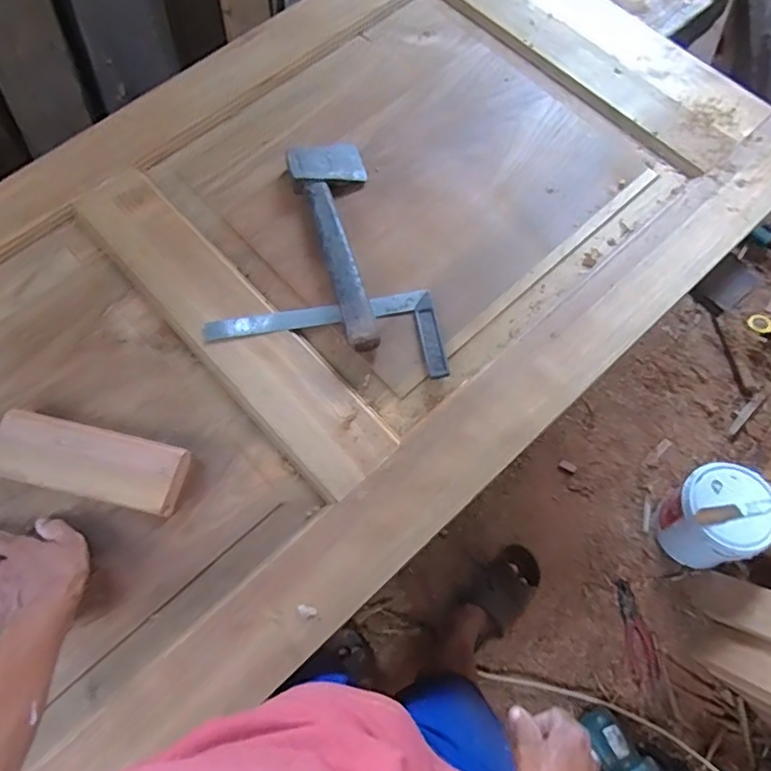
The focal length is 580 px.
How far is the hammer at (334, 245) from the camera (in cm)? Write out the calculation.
Edges: (305, 146), (375, 348)
Real size across the line of sight ≈ 29.3 cm
Apparent size = √((375 - 305)² + (348 - 146)²) = 214 px
Depth = focal length · real size / apparent size = 580 · 29.3 / 214 = 79.4 cm
